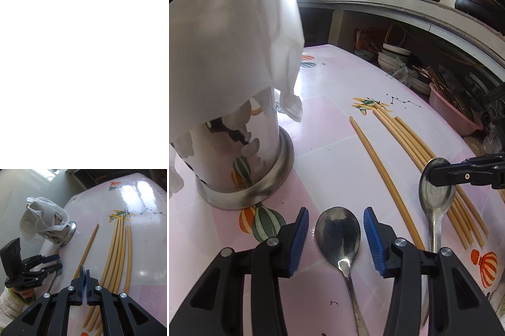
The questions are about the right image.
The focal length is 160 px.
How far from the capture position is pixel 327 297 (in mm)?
94

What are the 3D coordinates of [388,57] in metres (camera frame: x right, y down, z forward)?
(0.250, -0.536, 0.602)

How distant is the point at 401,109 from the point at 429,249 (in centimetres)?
23.1

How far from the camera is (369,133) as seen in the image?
0.202 meters

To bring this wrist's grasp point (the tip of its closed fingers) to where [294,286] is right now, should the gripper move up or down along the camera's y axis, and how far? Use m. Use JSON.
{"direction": "down", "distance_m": 0.051}

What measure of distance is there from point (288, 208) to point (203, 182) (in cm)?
9.1

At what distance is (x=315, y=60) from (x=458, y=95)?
59.6 cm

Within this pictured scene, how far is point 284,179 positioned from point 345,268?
0.316 ft

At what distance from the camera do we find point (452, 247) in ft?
0.426

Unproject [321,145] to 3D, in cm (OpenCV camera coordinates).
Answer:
(-1.8, -2.5, 17.7)

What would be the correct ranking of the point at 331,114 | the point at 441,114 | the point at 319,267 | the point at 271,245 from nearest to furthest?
the point at 271,245, the point at 319,267, the point at 331,114, the point at 441,114

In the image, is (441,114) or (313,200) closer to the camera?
(313,200)

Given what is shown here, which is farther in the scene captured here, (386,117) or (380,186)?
(386,117)

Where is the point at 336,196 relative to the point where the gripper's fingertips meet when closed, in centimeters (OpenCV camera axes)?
(0.2, -1.3, 1.6)

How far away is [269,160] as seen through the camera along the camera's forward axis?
0.131 meters

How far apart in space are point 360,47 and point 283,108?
97.3 centimetres

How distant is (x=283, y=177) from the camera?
0.146 m

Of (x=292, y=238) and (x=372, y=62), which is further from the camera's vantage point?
(x=372, y=62)

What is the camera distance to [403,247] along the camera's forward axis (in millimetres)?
70

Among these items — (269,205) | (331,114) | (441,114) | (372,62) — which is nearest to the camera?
(269,205)

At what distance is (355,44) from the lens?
757 millimetres

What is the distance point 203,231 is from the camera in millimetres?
98

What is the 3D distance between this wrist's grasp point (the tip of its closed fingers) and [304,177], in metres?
0.048

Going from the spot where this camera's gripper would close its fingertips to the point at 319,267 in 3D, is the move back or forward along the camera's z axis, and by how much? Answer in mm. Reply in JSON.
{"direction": "back", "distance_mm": 22}

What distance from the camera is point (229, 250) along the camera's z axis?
62mm

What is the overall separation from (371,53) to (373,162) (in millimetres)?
823

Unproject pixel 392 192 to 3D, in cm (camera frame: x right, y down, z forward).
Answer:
(5.7, 2.5, 15.5)
